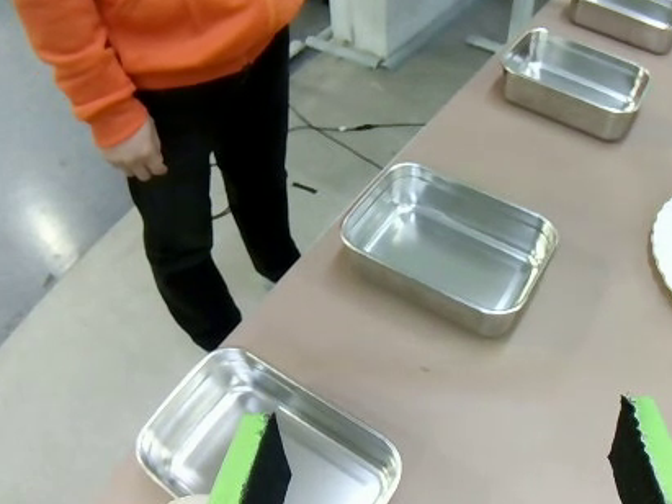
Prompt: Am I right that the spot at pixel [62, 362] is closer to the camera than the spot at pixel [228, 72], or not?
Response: No

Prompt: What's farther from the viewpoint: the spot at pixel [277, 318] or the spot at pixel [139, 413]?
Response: The spot at pixel [139, 413]

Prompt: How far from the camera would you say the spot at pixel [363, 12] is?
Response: 7.0 feet

